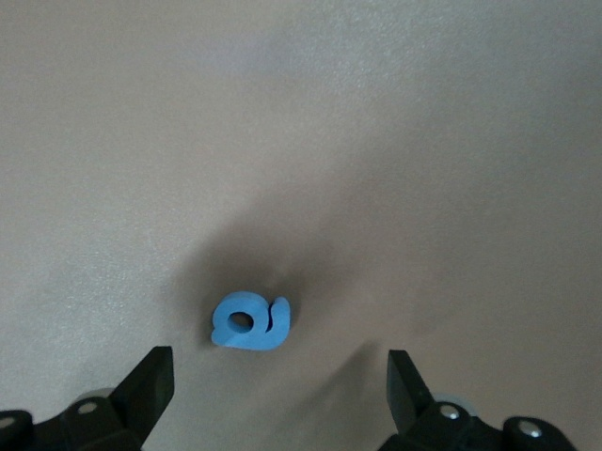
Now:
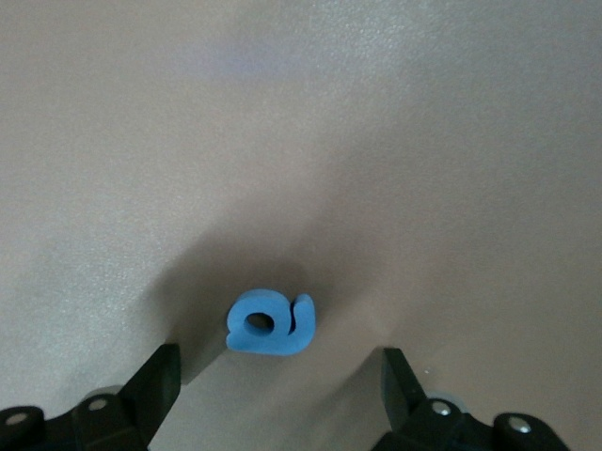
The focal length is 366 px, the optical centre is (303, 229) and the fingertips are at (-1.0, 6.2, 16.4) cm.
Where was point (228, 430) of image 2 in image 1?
[212, 418]
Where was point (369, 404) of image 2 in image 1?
[355, 398]
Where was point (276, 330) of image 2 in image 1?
[255, 328]
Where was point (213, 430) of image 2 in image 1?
[199, 418]
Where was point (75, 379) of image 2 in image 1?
[77, 367]
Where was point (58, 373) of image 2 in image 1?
[62, 362]
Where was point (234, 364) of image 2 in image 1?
[218, 357]
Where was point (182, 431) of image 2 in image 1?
[170, 418]
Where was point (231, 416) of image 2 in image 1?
[215, 405]
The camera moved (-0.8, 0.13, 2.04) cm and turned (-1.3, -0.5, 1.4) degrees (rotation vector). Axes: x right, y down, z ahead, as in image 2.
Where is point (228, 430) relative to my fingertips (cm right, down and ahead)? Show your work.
Same point in image 1: (212, 418)
Lens distortion: small
Corrected for the turn = (212, 418) rotated by (1.3, 0.5, -1.4) degrees = (221, 409)
Disparity in y = 409 - 430 = -21 px
Pixels from centre = 409 - 229 = 180 px
Depth = (focal length * move down - pixels from centre * move ahead) / disparity = (366 * 0.13 - 180 * 2.04) / (-21) = (47.58 - 367.2) / (-21) = -319.62 / (-21) = 15.2 cm
Right of the camera: about -3.2 cm
Down from the camera: about 8.5 cm
From the fingertips = (right, down, depth) - fingertips = (-3.2, 8.5, 15.2) - (-1.0, 6.2, 16.4) = (-2.2, 2.3, -1.2) cm
Between the fingers? no
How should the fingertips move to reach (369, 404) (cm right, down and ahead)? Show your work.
Same point in image 1: (355, 398)
Lens distortion: small
Corrected for the turn = (355, 398) rotated by (1.3, 0.5, -1.4) degrees = (362, 387)
Disparity in y = 387 - 404 = -17 px
Pixels from centre = 387 - 229 = 158 px
Depth = (focal length * move down - pixels from centre * move ahead) / disparity = (366 * 0.13 - 158 * 2.04) / (-17) = (47.58 - 322.32) / (-17) = -274.74 / (-17) = 16.2 cm
Right of the camera = (x - centre x) * depth / focal length = (369 - 303) * 16.2 / 366 = 2.9 cm
Down from the camera = (y - centre y) * depth / focal length = (404 - 229) * 16.2 / 366 = 7.7 cm
From the fingertips = (right, down, depth) - fingertips = (2.9, 7.7, 16.2) - (-1.0, 6.2, 16.4) = (3.9, 1.5, -0.2) cm
Between the fingers? maybe
